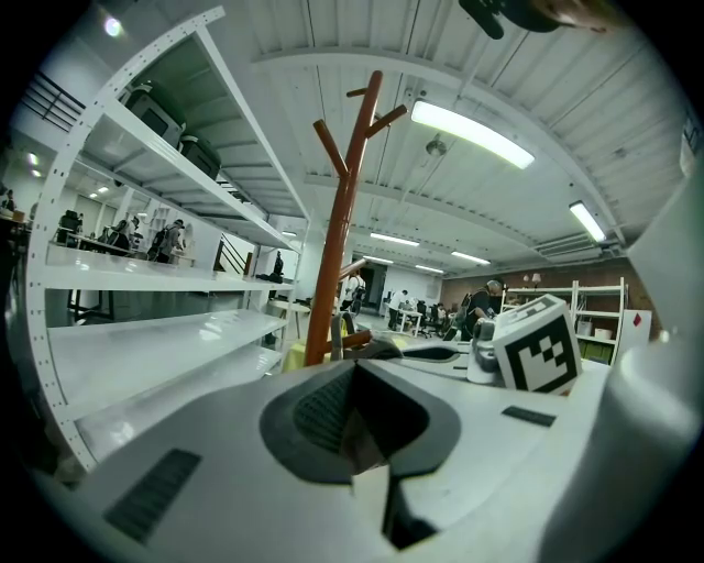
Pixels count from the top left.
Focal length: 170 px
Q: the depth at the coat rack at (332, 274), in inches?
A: 9.5 inches
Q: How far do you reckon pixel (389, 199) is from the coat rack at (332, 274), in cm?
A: 260.1 centimeters
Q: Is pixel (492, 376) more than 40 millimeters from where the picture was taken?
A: yes
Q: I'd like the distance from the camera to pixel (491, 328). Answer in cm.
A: 13.3 centimeters
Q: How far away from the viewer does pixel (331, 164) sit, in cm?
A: 208.6 centimeters
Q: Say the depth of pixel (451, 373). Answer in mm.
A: 117 millimeters
